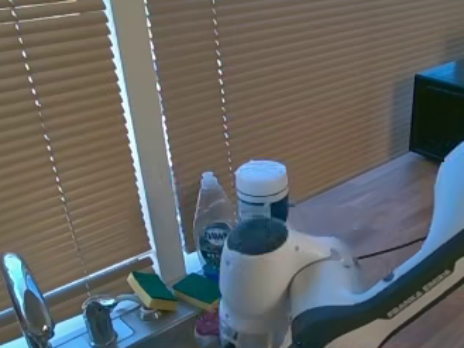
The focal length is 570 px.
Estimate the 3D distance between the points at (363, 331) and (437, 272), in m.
0.10
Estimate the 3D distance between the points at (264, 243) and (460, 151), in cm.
24.3
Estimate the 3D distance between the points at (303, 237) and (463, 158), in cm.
20.4
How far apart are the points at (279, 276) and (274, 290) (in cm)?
2.0
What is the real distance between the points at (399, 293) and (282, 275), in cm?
14.0
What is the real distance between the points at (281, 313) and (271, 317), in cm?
1.7
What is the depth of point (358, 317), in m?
0.61
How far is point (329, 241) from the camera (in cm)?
70.6
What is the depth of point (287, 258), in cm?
65.5
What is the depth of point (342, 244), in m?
0.71
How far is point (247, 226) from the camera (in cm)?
67.1
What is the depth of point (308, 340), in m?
0.62
